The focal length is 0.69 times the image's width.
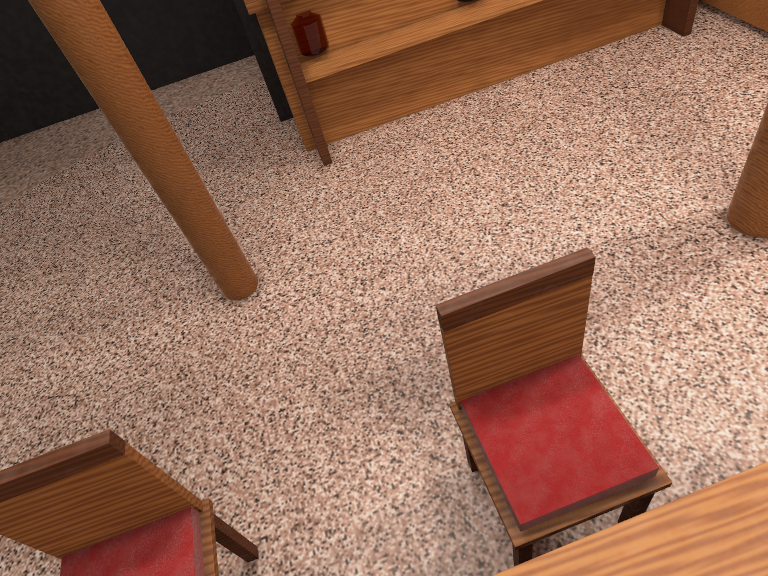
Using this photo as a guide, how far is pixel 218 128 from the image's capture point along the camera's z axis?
4.09 meters

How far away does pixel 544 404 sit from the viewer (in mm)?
1581

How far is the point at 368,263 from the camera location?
9.282ft

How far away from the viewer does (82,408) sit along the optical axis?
257.8 cm

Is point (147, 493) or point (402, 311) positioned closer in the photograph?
point (147, 493)

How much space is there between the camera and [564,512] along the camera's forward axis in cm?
142.4

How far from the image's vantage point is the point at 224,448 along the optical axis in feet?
7.49

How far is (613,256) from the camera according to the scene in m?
2.53

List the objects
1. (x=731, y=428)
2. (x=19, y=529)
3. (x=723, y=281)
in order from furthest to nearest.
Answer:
1. (x=723, y=281)
2. (x=731, y=428)
3. (x=19, y=529)

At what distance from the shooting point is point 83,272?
3.27 metres

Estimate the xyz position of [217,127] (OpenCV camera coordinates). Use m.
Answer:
(-1.281, -1.235, 4.105)

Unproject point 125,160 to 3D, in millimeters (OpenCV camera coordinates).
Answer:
(-1966, -970, 4057)

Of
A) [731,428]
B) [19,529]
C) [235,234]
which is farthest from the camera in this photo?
[235,234]

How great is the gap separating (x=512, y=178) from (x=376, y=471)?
5.956 feet

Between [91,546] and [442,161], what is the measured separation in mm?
2596

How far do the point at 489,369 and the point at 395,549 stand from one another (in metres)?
0.80

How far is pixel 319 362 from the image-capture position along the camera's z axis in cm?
247.5

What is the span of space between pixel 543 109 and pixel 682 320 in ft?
5.74

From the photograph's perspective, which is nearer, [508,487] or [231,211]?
[508,487]

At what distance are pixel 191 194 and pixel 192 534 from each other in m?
1.40

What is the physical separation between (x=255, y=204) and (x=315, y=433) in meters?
1.68

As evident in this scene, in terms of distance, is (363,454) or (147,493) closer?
(147,493)

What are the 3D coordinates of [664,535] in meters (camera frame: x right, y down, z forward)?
(0.560, 0.494, 1.065)
